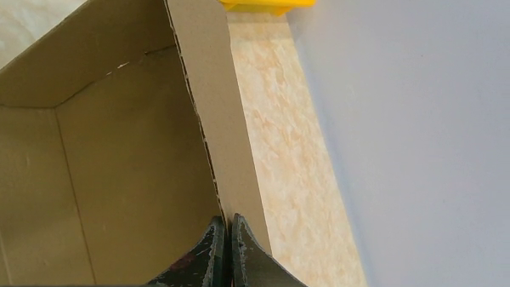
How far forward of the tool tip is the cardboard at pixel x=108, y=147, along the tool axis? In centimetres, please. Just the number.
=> 9.6
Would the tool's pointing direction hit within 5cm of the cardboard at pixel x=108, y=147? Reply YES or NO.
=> NO.
